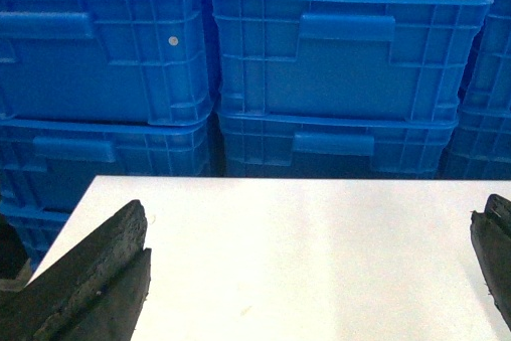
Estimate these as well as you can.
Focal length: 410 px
[INFO] end effector lateral offset to the blue box at (349, 53): 8 centimeters to the right
[INFO] the blue box at (349, 53) approach depth from fingertips: 36 centimeters
